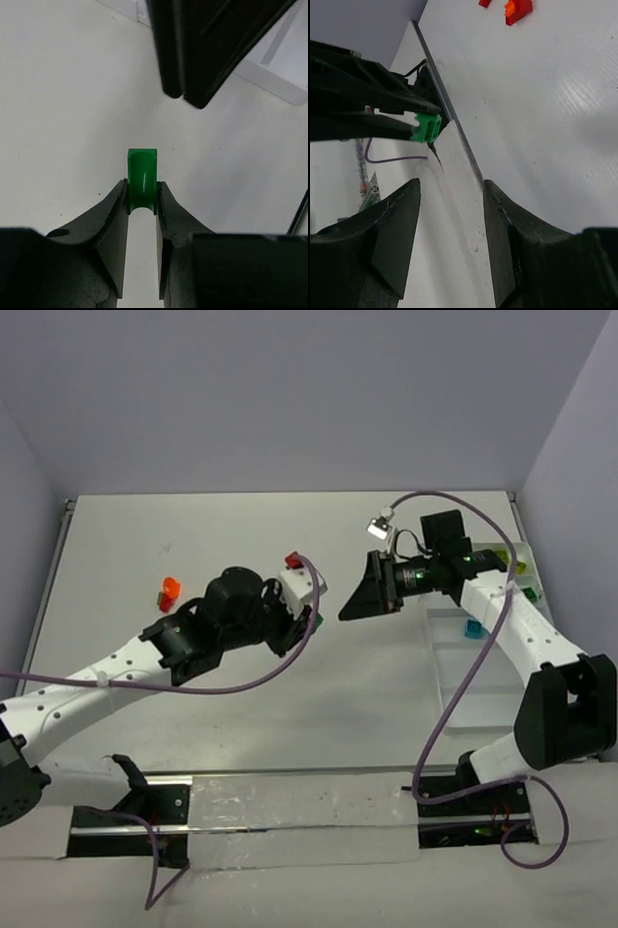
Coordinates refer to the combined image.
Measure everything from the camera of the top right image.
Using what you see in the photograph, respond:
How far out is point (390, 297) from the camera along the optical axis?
8.9cm

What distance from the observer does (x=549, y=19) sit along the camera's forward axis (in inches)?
13.91

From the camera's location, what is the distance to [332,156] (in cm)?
246.6

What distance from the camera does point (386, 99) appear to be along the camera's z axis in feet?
0.556

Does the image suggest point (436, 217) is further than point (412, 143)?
No

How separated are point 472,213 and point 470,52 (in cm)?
31.5

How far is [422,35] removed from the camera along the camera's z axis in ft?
2.242

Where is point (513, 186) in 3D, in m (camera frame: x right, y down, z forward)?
(0.077, 0.051, 0.399)

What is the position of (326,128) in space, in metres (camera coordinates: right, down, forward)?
(-0.092, -0.017, 0.166)

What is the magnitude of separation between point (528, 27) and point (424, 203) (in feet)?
1.523

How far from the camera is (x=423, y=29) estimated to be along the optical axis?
2.222 feet

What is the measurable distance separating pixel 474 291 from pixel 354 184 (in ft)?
7.032

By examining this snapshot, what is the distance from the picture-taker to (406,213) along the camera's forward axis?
11.2cm

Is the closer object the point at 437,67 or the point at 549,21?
the point at 549,21

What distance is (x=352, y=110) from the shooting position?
171 mm

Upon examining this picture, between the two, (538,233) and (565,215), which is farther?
(565,215)
